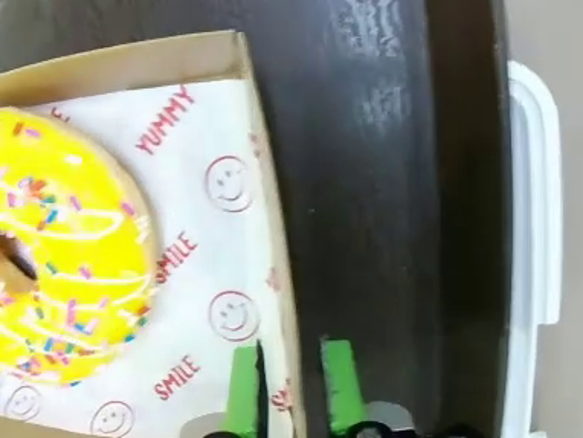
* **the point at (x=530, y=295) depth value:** 351 millimeters.
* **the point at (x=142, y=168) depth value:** 169 millimeters.
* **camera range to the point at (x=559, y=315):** 372 millimeters.
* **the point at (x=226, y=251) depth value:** 170 millimeters.
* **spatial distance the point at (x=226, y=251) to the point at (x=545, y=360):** 318 millimeters.
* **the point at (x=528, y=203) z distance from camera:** 338 millimeters.
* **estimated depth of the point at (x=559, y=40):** 323 millimeters.
